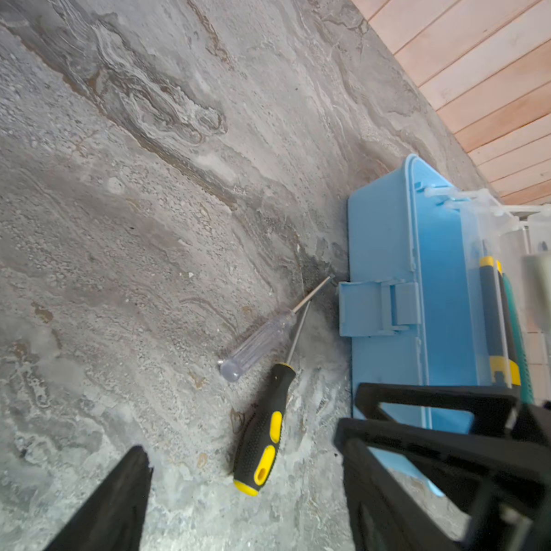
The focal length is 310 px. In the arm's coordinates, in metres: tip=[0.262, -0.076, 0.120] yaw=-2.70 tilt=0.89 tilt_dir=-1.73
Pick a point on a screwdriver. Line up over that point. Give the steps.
Screwdriver: pixel (259, 444)
Going straight down, the gripper lands at: (134, 414)
Gap right in the picture ≈ 0.076 m
Gap up in the picture ≈ -0.022 m
Picture right, in the arm's axes = (cos(yaw), sin(yaw)) = (cos(-2.70), sin(-2.70)) = (-0.904, -0.427)
Picture up, in the arm's axes = (-sin(yaw), cos(yaw)) = (0.427, -0.904)
Move = gap right × picture right + gap up × picture up = 0.076 × (-0.904, -0.427) + (-0.022) × (0.427, -0.904) = (-0.078, -0.013) m
Goal = tip + move = (0.262, -0.076) + (-0.078, -0.013) = (0.184, -0.089) m
Distance to move = √((-0.078)² + (-0.013)²) = 0.079 m
Lined up before the move (within 0.02 m)? 0.079 ≥ 0.02, so no
